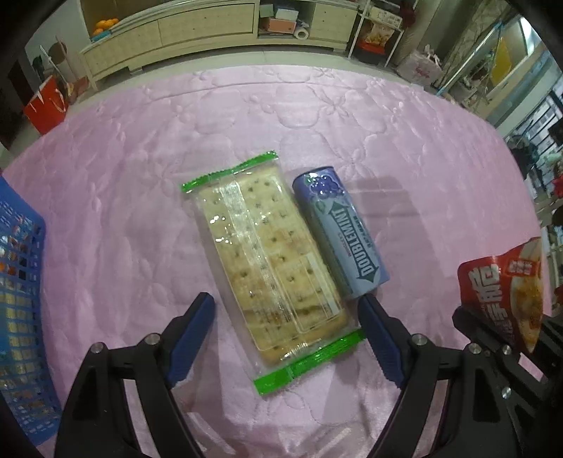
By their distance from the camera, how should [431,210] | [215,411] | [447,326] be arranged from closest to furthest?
[215,411]
[447,326]
[431,210]

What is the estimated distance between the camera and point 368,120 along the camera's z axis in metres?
0.18

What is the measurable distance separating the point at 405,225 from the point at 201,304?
0.501ft

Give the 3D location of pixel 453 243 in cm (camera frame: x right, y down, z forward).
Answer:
(15.3, 0.6, 15.3)

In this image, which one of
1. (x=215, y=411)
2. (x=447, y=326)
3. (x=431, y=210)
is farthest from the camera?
(x=431, y=210)

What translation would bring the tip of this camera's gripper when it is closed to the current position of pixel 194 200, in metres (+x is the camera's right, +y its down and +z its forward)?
(-0.062, -0.060, 0.008)

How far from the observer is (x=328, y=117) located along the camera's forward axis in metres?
0.18

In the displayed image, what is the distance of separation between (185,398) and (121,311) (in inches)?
2.81

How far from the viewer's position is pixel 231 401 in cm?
10.1

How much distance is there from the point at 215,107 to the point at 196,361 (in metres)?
0.21

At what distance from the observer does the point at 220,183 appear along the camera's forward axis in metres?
0.13

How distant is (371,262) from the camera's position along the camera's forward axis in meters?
0.12

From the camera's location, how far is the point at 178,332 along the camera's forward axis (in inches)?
2.99

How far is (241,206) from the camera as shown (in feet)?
0.42

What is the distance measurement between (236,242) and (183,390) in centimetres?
10.2

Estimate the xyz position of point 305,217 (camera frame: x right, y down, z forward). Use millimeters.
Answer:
(12, -12, 130)

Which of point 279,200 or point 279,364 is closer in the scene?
point 279,364

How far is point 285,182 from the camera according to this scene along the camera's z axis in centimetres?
15.0

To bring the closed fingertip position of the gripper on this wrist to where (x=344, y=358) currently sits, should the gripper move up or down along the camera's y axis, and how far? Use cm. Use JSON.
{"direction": "down", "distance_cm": 4.2}

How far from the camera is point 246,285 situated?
0.11 meters

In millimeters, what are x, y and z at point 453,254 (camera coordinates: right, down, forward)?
(149, 15, 149)

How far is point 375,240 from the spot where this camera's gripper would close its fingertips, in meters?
0.07

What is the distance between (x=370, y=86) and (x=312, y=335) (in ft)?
0.92

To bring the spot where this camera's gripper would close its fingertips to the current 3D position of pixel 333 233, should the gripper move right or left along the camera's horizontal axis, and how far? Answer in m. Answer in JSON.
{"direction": "right", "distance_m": 0.027}

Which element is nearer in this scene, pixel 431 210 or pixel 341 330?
pixel 341 330

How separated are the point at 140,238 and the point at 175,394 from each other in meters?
0.11

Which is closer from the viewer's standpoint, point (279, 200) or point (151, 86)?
point (279, 200)
